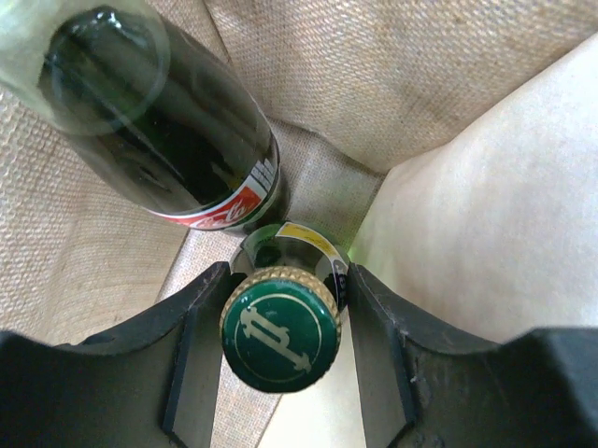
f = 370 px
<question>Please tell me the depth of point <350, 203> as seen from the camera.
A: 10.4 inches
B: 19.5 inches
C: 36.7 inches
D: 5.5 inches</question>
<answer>A</answer>
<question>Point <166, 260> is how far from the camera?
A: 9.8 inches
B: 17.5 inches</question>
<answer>A</answer>
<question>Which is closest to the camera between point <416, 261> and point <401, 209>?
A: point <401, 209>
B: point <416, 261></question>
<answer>B</answer>
